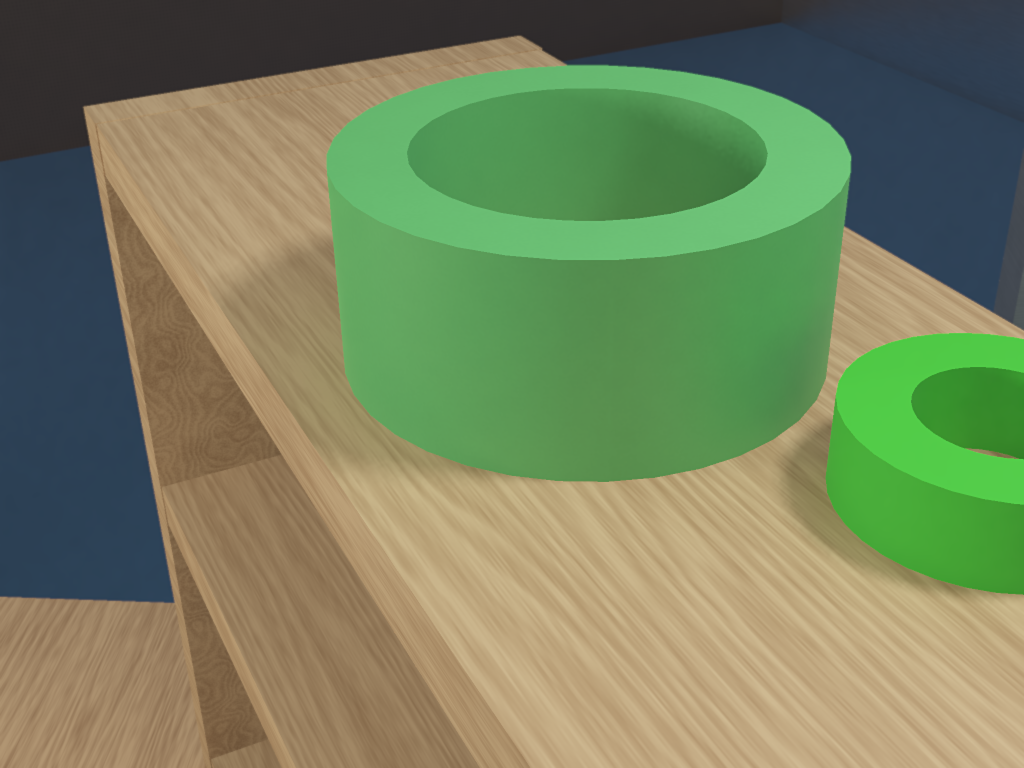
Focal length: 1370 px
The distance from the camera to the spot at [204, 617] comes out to 55.7 centimetres.
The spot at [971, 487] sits 23.2 centimetres from the camera.
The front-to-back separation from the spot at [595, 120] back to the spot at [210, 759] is 26.7 centimetres.
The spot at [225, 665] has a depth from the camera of 57.4 centimetres.
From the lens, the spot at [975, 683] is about 21.9 centimetres away.
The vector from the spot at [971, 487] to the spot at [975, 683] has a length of 3.3 centimetres.
